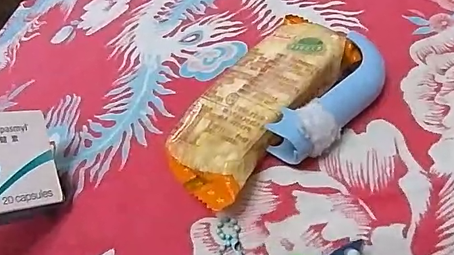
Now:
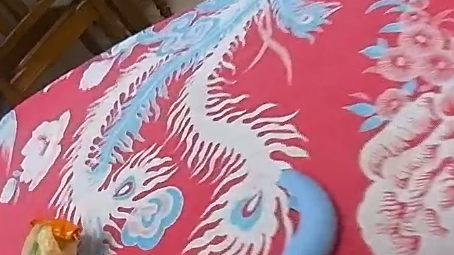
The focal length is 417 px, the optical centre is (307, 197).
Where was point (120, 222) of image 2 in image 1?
[181, 60]
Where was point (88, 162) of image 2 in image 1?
[157, 17]
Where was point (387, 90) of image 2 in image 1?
[439, 13]
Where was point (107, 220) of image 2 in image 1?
[167, 57]
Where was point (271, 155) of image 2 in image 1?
hidden
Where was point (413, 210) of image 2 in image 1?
[448, 90]
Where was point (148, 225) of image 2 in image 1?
[209, 64]
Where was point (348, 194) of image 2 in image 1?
[396, 68]
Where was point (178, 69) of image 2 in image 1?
out of view
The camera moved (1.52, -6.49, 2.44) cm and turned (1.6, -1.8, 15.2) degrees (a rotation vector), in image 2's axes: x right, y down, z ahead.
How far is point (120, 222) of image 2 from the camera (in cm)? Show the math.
Match in image 1: (181, 60)
Lens distortion: too large to triangulate
Estimated depth ≈ 20.1 cm
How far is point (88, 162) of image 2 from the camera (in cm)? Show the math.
Match in image 1: (157, 17)
Lens distortion: too large to triangulate
Estimated depth ≈ 23.9 cm
